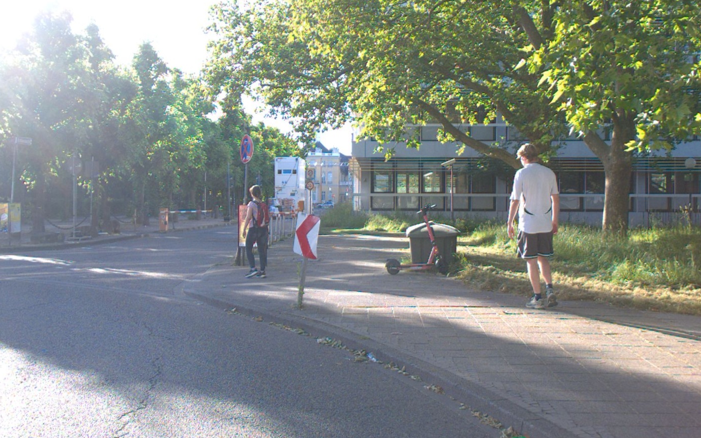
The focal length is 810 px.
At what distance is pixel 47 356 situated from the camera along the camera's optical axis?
25.5ft

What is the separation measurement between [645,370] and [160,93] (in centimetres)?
4155

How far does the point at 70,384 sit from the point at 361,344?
9.00ft

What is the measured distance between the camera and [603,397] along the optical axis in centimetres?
573

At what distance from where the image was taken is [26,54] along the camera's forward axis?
3154 centimetres

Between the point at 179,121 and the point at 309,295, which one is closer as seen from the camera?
the point at 309,295

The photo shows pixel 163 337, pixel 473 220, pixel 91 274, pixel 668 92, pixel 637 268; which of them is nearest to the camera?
pixel 668 92

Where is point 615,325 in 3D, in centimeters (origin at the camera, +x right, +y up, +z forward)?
(280, -107, 875)

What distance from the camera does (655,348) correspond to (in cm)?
760

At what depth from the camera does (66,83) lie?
1230 inches

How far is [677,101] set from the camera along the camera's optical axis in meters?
7.37

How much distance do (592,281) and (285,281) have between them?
16.6 feet

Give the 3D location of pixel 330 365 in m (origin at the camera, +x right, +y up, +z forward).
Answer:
(-0.18, -1.24, 7.23)

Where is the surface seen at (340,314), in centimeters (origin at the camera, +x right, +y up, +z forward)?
(-12, -107, 957)

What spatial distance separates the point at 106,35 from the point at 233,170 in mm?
27086

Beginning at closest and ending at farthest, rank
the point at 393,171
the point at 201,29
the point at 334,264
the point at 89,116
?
the point at 334,264
the point at 201,29
the point at 89,116
the point at 393,171

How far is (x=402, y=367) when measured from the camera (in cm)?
719

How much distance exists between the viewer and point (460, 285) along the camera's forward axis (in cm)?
1301

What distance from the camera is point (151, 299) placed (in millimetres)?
11990

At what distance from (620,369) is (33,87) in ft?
81.9

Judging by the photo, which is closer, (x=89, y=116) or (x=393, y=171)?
(x=89, y=116)

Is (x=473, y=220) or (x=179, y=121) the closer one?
(x=473, y=220)

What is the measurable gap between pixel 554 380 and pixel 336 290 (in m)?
6.16
